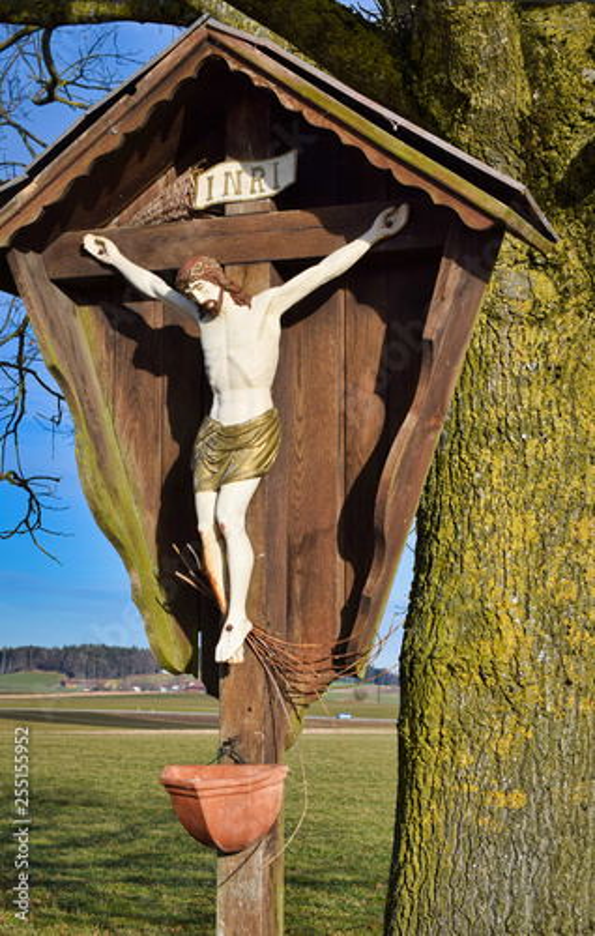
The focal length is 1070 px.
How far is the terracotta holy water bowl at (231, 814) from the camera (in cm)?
307.2
